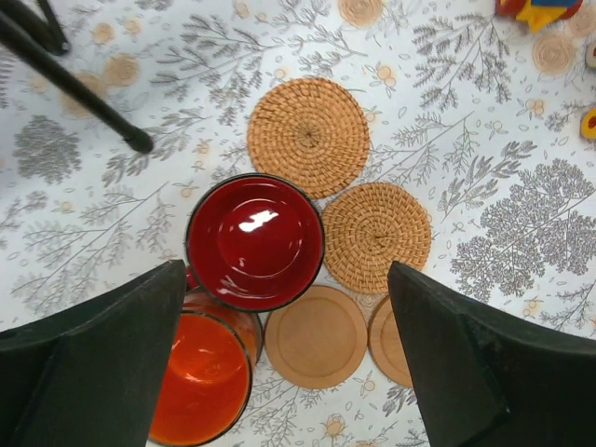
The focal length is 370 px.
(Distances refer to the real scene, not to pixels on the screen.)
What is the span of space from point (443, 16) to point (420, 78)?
62 mm

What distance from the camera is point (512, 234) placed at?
0.33 metres

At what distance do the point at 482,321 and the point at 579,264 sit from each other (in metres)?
0.33

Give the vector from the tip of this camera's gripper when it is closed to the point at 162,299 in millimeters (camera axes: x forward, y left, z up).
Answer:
(-25, 42, -7)

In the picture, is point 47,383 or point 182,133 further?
point 182,133

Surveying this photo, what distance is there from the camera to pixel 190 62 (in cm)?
32.5

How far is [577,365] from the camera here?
0.174ft

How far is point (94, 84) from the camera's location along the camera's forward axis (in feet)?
1.06

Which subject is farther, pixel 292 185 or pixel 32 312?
pixel 32 312

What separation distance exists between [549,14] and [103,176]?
0.41 meters

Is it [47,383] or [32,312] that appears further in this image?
[32,312]

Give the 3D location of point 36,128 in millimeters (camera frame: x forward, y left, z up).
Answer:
(322, 226, 87)

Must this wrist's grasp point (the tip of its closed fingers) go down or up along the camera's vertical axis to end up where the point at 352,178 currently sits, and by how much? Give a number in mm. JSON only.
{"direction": "up", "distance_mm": 60}

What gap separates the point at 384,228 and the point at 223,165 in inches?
5.99

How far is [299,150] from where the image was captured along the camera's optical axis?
320 millimetres

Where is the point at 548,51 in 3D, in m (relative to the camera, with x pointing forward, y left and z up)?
(0.329, -0.235, 0.160)

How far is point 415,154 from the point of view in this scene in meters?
0.33

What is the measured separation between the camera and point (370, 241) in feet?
1.05

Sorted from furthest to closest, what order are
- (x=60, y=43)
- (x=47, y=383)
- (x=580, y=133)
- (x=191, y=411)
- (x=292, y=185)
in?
(x=580, y=133)
(x=60, y=43)
(x=191, y=411)
(x=292, y=185)
(x=47, y=383)

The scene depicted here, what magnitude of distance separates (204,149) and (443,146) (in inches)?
8.43

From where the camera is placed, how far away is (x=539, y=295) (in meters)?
0.33

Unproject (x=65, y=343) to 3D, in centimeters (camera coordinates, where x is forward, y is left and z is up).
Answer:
(7.1, 4.4, -2.3)

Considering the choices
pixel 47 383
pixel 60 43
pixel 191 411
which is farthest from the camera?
pixel 60 43

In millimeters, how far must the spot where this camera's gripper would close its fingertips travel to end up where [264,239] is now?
161

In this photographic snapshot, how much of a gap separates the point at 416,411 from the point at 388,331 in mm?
79

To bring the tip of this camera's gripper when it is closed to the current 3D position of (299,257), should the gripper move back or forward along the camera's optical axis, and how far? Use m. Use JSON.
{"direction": "forward", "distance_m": 0.154}

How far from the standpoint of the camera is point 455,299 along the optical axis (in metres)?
0.10
